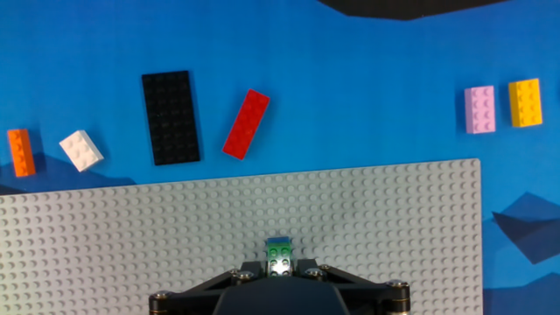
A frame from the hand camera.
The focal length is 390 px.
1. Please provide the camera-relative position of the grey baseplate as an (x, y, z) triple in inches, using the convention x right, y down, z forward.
(-5.1, 2.3, 11.2)
